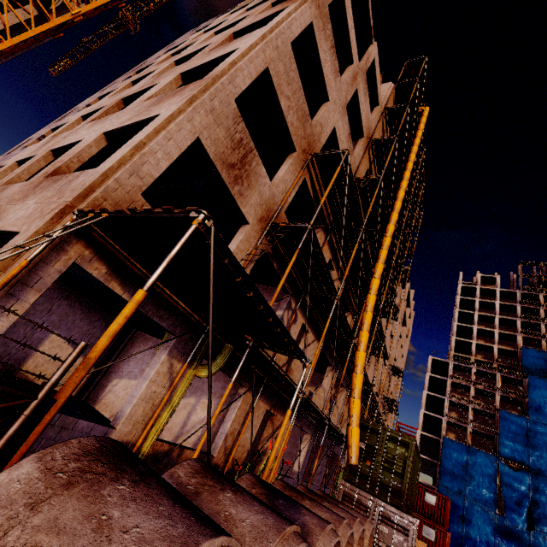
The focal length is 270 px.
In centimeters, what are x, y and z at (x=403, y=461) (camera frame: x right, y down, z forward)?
(534, 769, 1121)

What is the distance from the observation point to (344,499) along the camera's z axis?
29.7ft

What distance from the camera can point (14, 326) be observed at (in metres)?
10.3

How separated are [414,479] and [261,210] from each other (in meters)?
13.9

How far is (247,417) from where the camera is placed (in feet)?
32.2

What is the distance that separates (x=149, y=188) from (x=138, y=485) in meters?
10.7

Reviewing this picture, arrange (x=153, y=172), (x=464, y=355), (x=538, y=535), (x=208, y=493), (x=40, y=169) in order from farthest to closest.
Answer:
(x=464, y=355) → (x=538, y=535) → (x=40, y=169) → (x=153, y=172) → (x=208, y=493)

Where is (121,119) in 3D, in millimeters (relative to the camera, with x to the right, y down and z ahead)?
(-4607, -4684, 8305)

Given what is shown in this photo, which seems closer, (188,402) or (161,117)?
(161,117)

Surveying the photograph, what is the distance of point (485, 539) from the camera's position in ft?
137

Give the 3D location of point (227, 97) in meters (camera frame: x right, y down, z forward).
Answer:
(-1.22, -4.68, 7.29)

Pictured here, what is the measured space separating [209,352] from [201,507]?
1366 millimetres

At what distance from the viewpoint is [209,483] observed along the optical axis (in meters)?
2.50

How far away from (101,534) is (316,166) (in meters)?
12.6

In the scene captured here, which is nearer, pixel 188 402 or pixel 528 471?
pixel 188 402

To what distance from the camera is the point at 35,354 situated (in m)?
11.0

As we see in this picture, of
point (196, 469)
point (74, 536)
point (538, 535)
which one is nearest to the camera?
point (74, 536)

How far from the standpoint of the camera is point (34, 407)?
1.79 m

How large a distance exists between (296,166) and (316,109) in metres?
4.95

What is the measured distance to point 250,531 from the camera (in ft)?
6.85

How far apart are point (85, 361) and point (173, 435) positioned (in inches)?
381

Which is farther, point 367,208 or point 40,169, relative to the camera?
point 367,208

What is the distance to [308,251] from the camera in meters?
9.53
